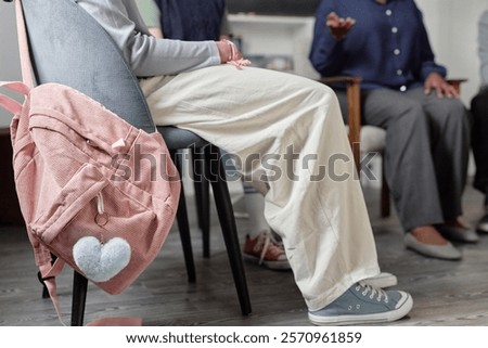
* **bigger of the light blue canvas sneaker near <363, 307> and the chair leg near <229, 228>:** chair leg
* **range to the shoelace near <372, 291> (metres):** 2.21
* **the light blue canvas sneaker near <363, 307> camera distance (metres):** 2.19
